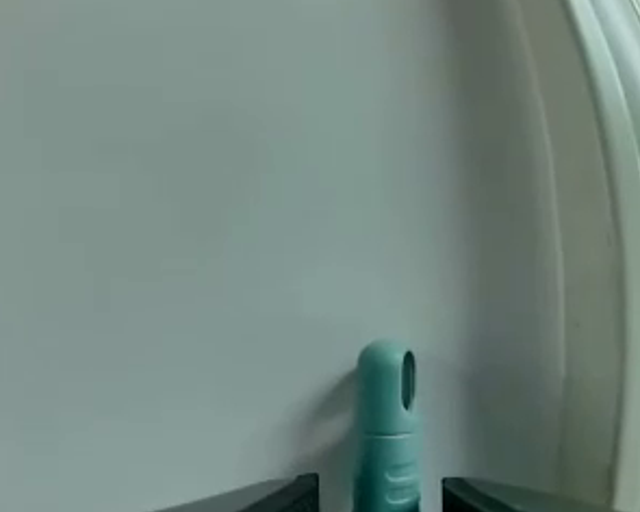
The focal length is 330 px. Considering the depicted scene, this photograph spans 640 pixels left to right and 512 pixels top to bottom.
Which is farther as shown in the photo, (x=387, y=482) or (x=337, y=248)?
(x=337, y=248)

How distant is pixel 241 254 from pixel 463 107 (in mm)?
113

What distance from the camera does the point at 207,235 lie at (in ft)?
0.443

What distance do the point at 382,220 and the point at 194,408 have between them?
0.107 m

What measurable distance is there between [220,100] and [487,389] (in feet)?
0.555

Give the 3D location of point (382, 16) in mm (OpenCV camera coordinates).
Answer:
(27, -120, 148)

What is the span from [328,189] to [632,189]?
11.6 cm

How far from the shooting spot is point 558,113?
0.114 metres

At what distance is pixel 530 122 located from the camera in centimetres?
12.6

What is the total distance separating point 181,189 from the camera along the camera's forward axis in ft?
0.462

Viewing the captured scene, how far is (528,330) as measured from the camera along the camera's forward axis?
11.1 cm

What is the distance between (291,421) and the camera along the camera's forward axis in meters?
0.117

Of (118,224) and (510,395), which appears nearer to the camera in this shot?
(510,395)

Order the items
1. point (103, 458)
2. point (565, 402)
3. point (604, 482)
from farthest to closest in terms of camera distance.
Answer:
1. point (103, 458)
2. point (565, 402)
3. point (604, 482)

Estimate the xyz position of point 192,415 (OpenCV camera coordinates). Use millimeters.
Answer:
(-54, 62, 122)

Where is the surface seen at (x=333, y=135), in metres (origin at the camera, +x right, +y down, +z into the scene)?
(0.005, -0.050, 0.137)

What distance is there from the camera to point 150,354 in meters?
0.129

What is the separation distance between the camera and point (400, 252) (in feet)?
0.408

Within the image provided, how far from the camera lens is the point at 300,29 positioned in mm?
151

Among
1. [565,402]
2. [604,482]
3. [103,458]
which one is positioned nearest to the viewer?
[604,482]

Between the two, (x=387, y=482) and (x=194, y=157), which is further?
(x=194, y=157)

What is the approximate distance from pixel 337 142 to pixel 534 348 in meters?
0.117

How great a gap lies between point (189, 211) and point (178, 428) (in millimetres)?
89
